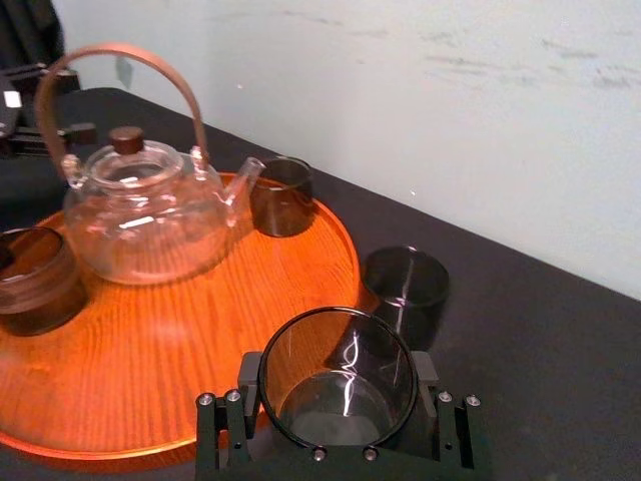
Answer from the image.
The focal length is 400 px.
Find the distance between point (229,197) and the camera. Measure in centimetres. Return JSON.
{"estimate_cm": 37.1}

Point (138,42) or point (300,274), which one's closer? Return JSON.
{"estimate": "point (300,274)"}

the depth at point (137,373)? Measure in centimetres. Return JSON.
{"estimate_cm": 28.1}

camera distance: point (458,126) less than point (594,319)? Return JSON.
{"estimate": false}

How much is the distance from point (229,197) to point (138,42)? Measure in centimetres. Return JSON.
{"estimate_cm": 51.9}

